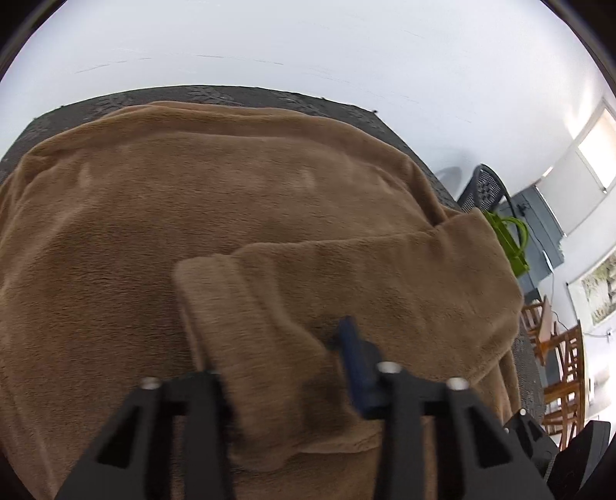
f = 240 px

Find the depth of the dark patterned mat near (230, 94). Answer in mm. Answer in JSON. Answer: {"estimate_mm": 354}
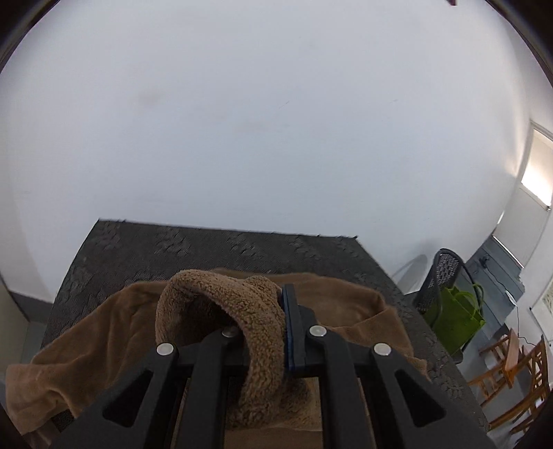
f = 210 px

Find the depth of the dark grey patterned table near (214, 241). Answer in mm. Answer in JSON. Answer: {"estimate_mm": 491}
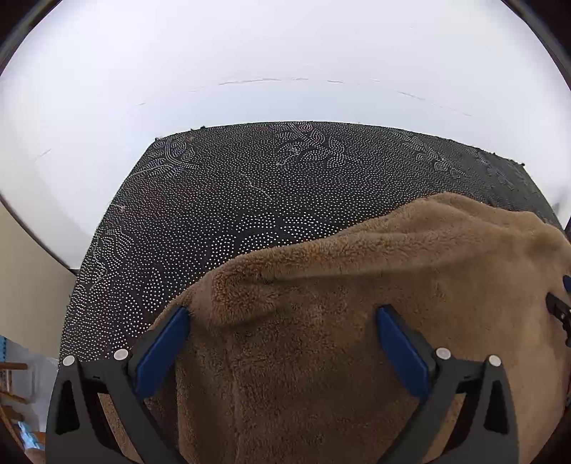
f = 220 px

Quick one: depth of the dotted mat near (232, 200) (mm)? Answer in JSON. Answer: {"estimate_mm": 208}
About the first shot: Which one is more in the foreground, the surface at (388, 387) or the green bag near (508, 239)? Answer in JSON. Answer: {"estimate": "surface at (388, 387)"}
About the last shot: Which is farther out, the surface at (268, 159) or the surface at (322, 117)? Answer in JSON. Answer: {"estimate": "surface at (322, 117)"}
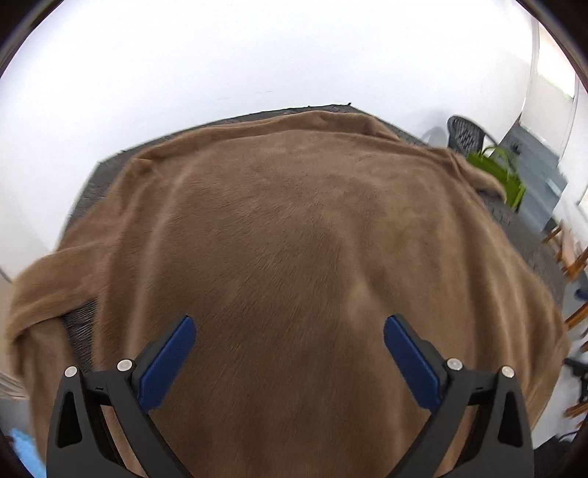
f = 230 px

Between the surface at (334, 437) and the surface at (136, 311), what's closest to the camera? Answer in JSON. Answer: {"estimate": "surface at (334, 437)"}
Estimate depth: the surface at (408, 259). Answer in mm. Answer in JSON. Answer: {"estimate_mm": 160}
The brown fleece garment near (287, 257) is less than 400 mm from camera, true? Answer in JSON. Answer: {"estimate": true}
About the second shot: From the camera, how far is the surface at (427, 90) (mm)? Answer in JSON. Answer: {"estimate_mm": 441}
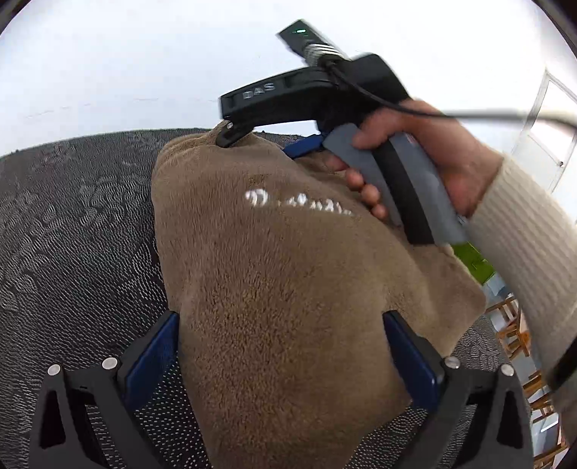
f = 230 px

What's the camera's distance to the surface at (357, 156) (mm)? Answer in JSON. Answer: {"estimate_mm": 189}
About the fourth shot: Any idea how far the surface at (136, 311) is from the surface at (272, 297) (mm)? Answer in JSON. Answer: {"estimate_mm": 99}
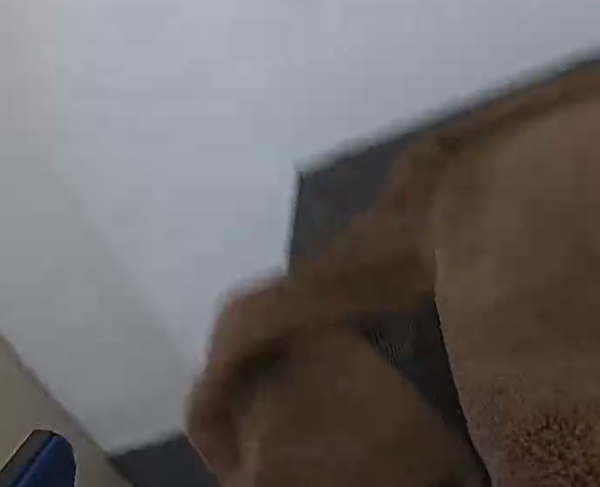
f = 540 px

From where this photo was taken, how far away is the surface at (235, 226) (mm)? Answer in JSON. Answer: {"estimate_mm": 922}
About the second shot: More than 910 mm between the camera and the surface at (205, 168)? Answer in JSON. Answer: {"estimate": false}
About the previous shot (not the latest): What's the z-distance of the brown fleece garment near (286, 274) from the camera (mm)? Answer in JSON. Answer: {"estimate_mm": 117}
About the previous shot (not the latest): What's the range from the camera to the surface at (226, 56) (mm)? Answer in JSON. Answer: {"estimate_mm": 361}
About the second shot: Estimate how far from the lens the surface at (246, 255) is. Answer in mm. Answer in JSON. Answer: {"estimate_mm": 488}
